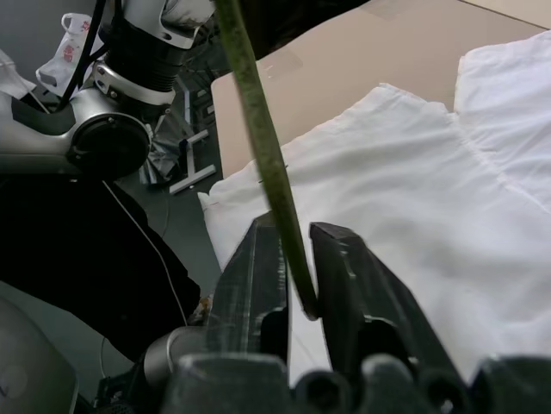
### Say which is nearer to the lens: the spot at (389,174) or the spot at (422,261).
spot at (422,261)

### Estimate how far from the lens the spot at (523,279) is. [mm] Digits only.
212

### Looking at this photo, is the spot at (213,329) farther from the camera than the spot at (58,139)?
No.

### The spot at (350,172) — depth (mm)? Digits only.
347

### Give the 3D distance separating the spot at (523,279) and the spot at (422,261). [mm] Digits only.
61

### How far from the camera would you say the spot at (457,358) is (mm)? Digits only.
202

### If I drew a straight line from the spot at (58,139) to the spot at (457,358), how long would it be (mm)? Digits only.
335

